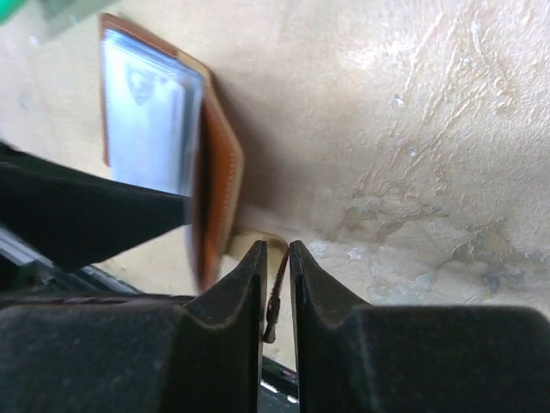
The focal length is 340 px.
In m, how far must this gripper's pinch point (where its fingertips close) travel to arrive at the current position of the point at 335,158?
0.046

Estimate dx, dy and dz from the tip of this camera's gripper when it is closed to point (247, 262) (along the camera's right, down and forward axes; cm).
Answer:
(-1.0, 0.2, -3.6)

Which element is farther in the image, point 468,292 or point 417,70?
point 468,292

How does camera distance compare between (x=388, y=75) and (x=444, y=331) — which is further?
(x=388, y=75)

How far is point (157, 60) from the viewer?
0.169m

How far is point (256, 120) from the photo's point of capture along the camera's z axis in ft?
0.538

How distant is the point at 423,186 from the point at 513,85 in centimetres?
4.3

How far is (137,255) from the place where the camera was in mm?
305

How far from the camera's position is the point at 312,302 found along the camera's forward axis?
3.14 inches

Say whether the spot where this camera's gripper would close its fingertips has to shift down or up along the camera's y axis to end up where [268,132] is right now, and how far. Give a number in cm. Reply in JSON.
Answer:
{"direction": "up", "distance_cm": 5.4}

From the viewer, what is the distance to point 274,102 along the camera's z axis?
0.505 feet

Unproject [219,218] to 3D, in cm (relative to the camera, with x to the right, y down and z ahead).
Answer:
(-3.0, 0.4, 16.3)

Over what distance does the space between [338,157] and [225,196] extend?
5.4 centimetres

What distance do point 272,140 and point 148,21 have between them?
9.8 centimetres

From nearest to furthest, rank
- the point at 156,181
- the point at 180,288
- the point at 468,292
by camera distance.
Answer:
the point at 468,292, the point at 156,181, the point at 180,288

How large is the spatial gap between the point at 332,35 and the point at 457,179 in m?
0.071

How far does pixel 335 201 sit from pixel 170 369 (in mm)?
129

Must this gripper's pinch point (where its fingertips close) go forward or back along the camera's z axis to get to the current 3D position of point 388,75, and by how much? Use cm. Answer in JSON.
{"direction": "back", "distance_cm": 2.9}

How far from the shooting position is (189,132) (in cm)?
17.5

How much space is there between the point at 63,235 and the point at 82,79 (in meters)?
0.145

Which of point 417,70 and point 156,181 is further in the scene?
point 156,181

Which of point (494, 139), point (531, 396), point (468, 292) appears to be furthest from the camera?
point (468, 292)

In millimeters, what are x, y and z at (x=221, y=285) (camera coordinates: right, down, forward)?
(-17, 21, 94)

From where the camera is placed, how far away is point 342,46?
12.6cm

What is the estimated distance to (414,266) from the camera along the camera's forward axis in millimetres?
145

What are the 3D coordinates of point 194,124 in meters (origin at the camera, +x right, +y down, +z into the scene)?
(-0.044, -0.044, 0.171)

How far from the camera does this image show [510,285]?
124mm
